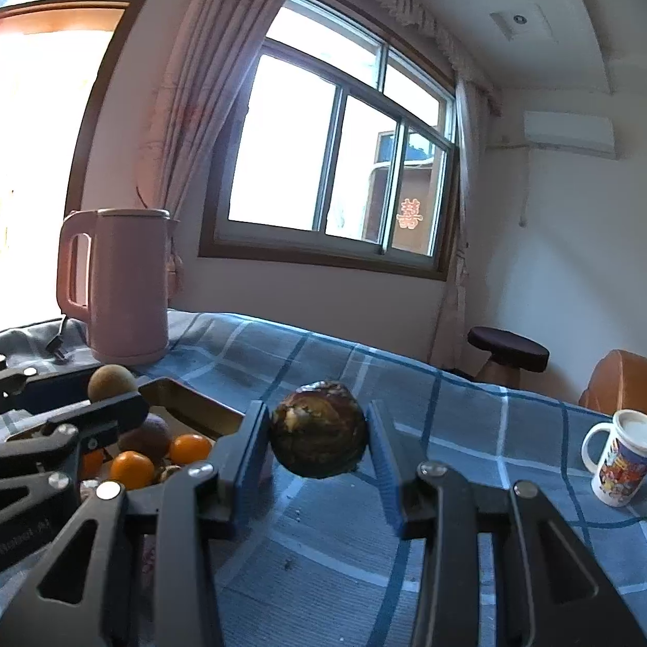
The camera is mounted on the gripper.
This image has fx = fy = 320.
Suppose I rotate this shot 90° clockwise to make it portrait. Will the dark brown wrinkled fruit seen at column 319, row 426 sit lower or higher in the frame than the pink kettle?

lower

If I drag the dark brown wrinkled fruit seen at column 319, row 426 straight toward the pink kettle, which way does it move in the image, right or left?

left

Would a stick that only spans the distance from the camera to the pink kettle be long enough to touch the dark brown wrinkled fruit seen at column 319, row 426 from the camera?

yes

